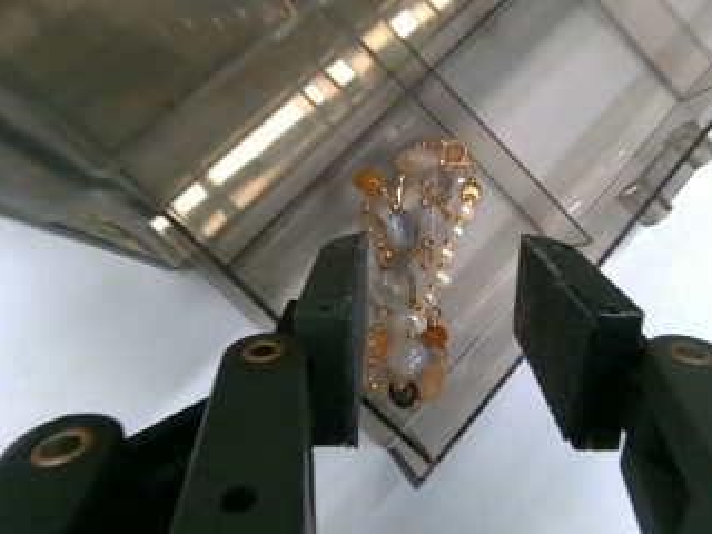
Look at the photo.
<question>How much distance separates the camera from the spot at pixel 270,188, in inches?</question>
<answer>5.3 inches.</answer>
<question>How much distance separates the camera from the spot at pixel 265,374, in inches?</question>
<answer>2.7 inches.</answer>
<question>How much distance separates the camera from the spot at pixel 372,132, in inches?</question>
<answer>5.5 inches.</answer>
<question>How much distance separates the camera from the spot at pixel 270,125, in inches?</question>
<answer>5.4 inches.</answer>
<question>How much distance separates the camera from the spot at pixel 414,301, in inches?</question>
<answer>5.0 inches.</answer>
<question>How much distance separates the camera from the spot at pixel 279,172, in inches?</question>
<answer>5.3 inches.</answer>
